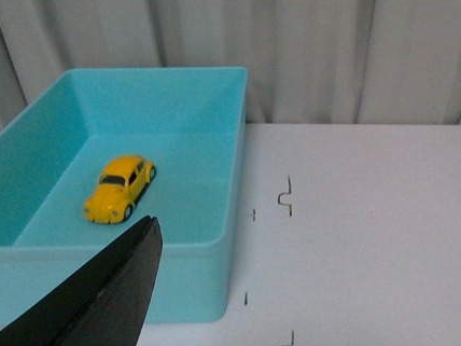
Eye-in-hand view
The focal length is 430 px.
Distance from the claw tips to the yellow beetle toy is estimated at 15.4 inches.
